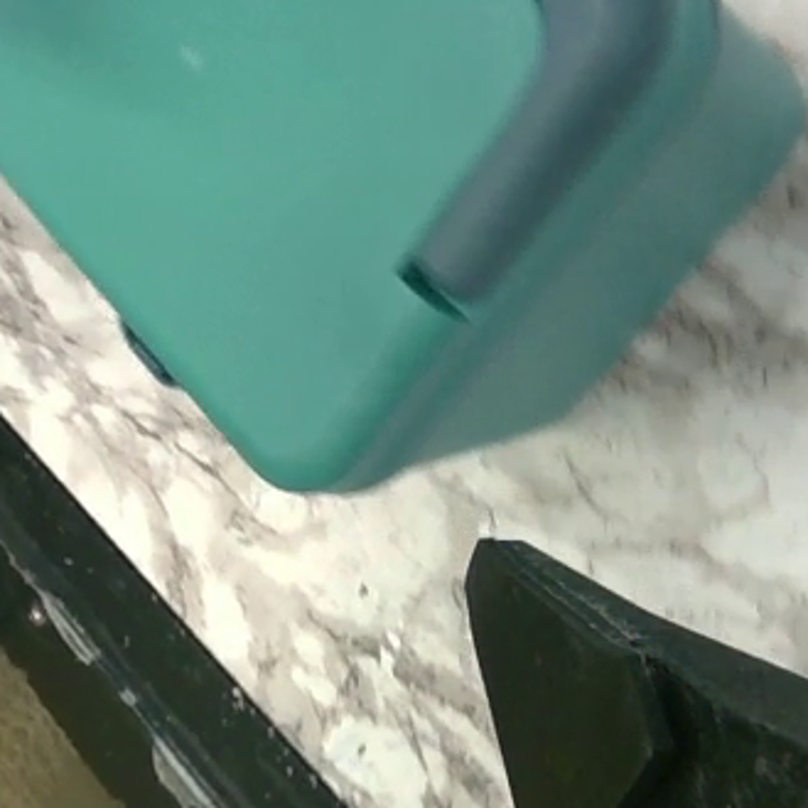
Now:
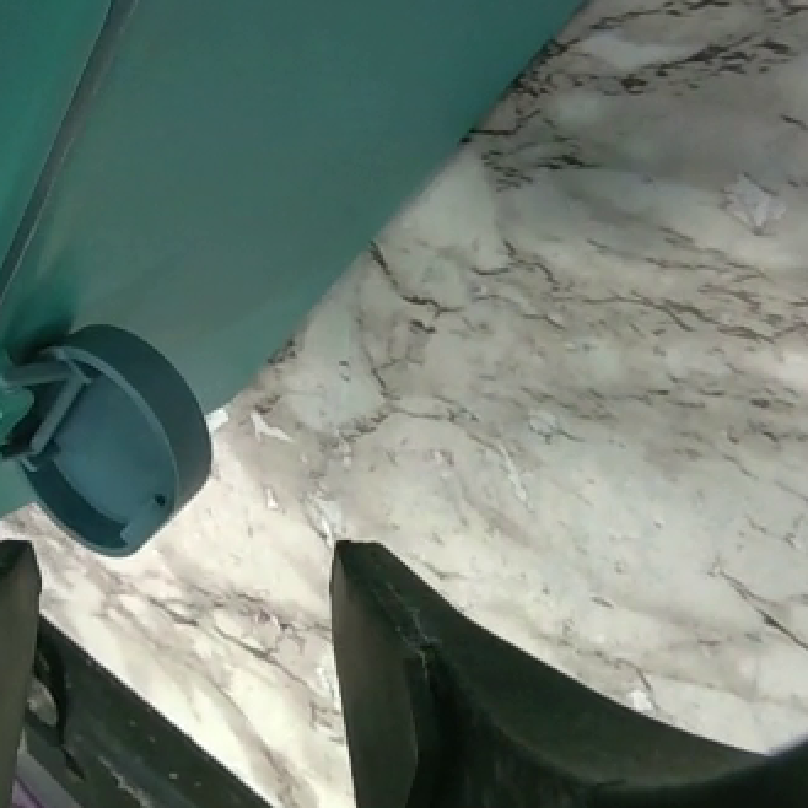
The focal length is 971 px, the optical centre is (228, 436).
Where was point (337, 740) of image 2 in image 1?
[242, 543]
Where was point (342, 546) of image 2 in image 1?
on the gripper
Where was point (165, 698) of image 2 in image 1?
[94, 494]
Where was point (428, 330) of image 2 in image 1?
hidden
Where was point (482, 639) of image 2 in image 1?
on the gripper
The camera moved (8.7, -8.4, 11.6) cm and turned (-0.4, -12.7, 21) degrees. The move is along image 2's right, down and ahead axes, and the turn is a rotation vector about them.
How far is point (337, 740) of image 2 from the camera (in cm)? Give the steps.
Same point in image 1: (242, 543)
Lens distortion: small
Without the rotation = (242, 543) rotated by (0.4, 12.7, -21) degrees = (495, 487)
Shift in y = 487 − 740 = -253 px
Pixels from centre = 487 − 436 = 51 px
Depth = (focal length × move down − pixels from centre × move ahead) / shift = (971 × (-8.4) − 51 × 11.6) / (-253) = (-8156.4 − 591.6) / (-253) = -8748 / (-253) = 34.6 cm
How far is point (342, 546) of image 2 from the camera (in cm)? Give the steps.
Same point in image 1: it moves with the camera, so can't triangulate
Depth ≈ 13.7 cm
